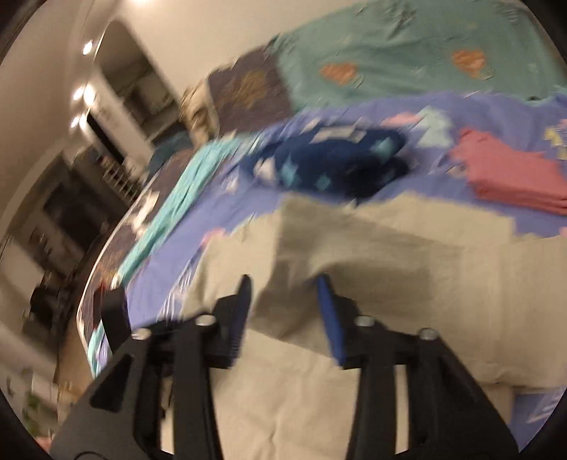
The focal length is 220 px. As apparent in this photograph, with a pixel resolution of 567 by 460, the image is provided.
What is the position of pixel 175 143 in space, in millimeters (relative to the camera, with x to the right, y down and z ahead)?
(-661, -496, 1138)

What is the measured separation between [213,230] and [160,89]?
13.571 feet

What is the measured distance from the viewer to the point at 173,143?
1.14 m

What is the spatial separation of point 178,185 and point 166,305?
0.52 m

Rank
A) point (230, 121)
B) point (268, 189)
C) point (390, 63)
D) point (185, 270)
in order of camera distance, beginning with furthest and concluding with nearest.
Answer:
point (230, 121), point (390, 63), point (268, 189), point (185, 270)

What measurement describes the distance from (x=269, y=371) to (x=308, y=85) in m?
1.03

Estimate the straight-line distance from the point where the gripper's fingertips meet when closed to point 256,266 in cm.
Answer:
18.5

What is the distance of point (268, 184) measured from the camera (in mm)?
472

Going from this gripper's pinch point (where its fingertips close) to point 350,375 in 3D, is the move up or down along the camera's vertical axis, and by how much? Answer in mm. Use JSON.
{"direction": "down", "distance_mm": 102}

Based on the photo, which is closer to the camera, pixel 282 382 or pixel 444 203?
pixel 282 382

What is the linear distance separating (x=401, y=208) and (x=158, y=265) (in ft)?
1.84

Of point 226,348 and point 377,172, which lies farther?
point 377,172

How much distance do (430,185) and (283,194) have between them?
0.27 metres

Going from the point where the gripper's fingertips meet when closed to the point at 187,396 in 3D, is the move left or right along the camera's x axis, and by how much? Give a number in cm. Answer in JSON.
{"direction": "left", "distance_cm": 2.8}

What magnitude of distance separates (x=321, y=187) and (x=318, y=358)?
9.14 inches

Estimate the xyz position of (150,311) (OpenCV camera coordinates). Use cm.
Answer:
(-29.9, 19.6, 39.0)

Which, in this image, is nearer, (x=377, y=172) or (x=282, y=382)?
(x=282, y=382)

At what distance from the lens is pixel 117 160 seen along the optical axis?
10.670 feet

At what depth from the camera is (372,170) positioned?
0.998 ft

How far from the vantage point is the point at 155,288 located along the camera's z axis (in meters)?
0.44

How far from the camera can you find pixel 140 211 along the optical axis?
76.3cm

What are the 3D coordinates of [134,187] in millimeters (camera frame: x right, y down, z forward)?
(-2609, -650, 3077)

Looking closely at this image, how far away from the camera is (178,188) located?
728 millimetres

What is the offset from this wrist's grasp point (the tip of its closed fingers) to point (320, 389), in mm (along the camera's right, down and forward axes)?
(33, 119, 28)

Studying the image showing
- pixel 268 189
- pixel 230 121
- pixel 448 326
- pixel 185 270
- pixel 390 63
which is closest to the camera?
pixel 448 326

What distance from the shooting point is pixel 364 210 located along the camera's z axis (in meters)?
0.27

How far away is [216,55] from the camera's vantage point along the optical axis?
41.26 inches
